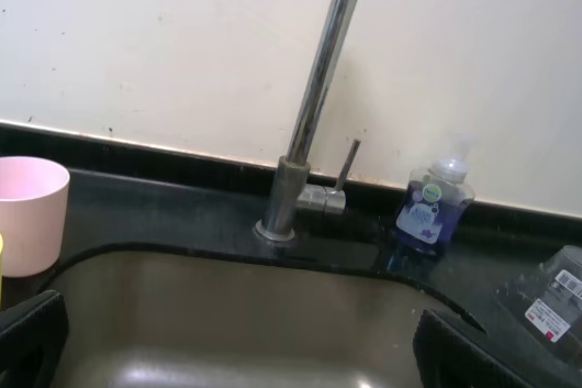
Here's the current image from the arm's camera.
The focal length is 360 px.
> Is it the chrome faucet near (314, 102) or the blue soap bottle near (432, 207) that's closer to the gripper fingers? Use a full sentence.
Of the chrome faucet near (314, 102) and the blue soap bottle near (432, 207), the one closer to the gripper's fingertips is the chrome faucet.
